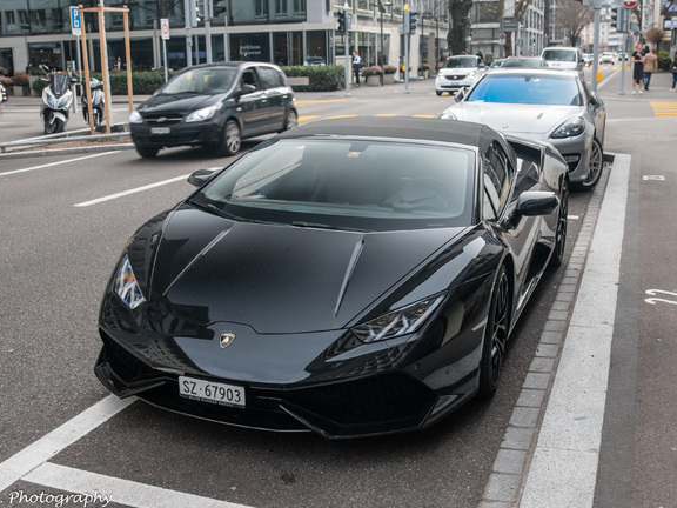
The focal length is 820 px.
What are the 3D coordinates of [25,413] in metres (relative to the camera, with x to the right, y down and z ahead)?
(-1.50, 0.77, 3.93)

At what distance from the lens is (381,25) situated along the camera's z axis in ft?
188

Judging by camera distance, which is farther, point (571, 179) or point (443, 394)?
point (571, 179)

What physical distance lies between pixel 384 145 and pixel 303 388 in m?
2.08

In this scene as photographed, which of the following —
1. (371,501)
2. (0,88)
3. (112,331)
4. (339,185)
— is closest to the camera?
(371,501)

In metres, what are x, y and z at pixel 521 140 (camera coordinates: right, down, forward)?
(1.50, -0.93, 6.77)

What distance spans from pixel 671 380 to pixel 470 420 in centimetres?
130

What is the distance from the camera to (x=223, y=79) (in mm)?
15606

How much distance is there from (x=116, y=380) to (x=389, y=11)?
6398cm

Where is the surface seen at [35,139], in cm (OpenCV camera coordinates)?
(-644, -244, 1739)

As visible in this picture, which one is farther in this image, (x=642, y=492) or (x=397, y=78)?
(x=397, y=78)

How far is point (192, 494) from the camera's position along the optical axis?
3173mm

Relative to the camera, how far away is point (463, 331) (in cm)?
365

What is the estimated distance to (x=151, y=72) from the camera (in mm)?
43126

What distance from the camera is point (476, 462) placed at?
350cm

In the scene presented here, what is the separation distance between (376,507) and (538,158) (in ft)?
13.6

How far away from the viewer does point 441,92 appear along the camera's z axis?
3628 centimetres

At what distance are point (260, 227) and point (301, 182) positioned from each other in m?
0.63

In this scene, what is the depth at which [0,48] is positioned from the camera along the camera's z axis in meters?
56.6

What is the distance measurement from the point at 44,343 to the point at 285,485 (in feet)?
7.54

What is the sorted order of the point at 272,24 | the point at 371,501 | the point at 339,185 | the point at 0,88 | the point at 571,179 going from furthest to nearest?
the point at 272,24
the point at 0,88
the point at 571,179
the point at 339,185
the point at 371,501

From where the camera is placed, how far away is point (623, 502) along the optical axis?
10.4 feet

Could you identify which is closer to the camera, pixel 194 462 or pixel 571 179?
pixel 194 462
